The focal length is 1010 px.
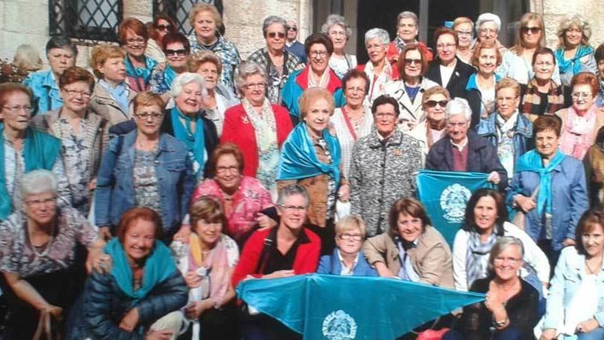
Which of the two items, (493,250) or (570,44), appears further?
(570,44)

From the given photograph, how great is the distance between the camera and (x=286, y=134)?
763cm

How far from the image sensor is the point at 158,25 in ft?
29.3

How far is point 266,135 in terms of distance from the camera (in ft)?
24.7

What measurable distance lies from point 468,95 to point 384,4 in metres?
5.15

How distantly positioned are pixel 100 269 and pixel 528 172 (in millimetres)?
3221

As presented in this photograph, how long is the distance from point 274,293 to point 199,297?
1.70 ft

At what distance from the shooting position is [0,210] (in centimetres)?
684

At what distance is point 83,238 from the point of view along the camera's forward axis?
6854mm

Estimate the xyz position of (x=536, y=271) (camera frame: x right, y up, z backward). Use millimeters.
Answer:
(1686, -730, -7253)

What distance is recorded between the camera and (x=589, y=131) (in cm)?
792

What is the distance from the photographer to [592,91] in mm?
7977

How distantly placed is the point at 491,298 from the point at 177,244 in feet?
7.31

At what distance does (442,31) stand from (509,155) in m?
1.33

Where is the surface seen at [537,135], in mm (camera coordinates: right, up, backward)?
(1769, 256, -7567)

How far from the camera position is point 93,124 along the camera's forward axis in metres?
7.22

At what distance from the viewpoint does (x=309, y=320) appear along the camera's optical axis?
23.2 feet

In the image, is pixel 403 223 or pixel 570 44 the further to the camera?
pixel 570 44

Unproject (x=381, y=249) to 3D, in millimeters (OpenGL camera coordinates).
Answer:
(567, -564, -7181)

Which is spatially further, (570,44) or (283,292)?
(570,44)

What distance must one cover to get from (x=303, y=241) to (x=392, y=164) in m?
0.88
